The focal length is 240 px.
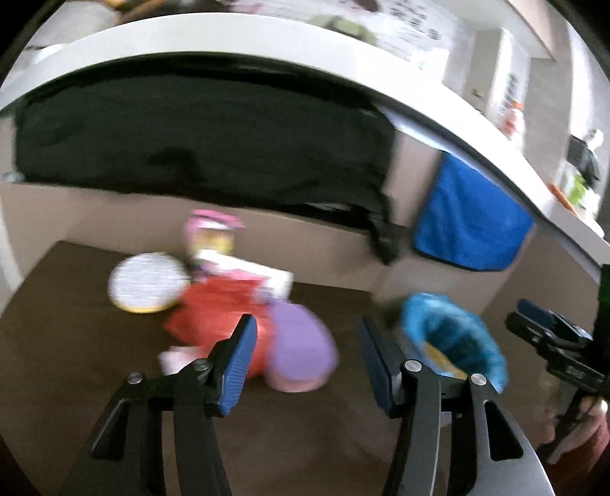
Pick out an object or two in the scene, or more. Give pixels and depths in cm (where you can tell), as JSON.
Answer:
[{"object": "black cloth", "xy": [198, 141], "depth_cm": 21.8}, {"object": "red crumpled wrapper", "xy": [217, 309], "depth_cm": 19.7}, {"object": "round white lid", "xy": [147, 282], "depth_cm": 24.6}, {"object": "white counter", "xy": [229, 42]}, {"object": "dark brown table", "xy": [76, 343]}]

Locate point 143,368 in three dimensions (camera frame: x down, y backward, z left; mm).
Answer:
(111, -173, 162)

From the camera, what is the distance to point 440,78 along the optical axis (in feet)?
2.01

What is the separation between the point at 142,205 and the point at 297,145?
227 mm

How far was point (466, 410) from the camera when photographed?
4.9cm

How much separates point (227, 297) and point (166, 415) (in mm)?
132

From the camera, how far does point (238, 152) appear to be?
0.776ft

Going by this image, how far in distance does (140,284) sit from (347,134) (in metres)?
0.31

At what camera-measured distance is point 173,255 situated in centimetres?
31.5

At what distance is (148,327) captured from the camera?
21.3 cm

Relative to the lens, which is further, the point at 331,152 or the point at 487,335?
the point at 487,335

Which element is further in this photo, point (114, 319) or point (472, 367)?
point (472, 367)

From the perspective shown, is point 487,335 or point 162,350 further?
point 487,335

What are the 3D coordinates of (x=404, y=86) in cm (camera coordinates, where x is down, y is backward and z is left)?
(-19.3, -19.4, -11.1)

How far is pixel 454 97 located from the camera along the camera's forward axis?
0.20 metres

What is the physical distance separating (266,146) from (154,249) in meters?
0.23

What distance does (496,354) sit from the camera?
1.005 feet

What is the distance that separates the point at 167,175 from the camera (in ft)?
0.77
